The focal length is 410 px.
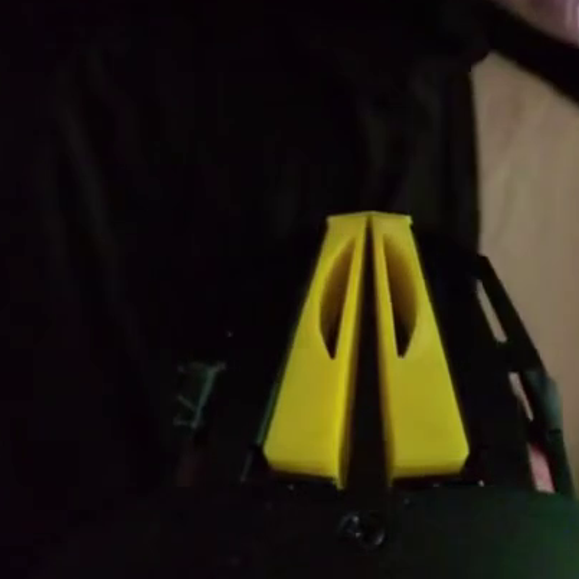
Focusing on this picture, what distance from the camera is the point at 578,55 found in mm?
188

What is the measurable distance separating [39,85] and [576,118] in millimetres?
420

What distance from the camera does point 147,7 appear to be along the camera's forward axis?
272 mm

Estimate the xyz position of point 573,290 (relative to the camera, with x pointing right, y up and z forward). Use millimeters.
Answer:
(165, -6, 201)

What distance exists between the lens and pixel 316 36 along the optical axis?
0.792 ft

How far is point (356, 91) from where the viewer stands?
0.229 meters

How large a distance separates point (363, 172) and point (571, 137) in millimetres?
143

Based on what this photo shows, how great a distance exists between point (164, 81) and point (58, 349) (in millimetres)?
199

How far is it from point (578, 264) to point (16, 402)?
0.390m

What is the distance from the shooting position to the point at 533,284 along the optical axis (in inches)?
8.15

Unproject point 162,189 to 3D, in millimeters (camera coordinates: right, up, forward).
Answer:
(-83, 61, 252)

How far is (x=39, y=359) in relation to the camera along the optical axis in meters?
0.263

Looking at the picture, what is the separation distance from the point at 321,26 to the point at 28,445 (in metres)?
0.364

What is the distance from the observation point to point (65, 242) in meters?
0.265

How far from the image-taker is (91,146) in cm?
26.8

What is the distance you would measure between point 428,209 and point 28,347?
0.937 ft

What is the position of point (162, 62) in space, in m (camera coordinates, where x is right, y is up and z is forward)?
(-0.100, 0.161, 0.264)

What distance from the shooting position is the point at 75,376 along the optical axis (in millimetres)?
256
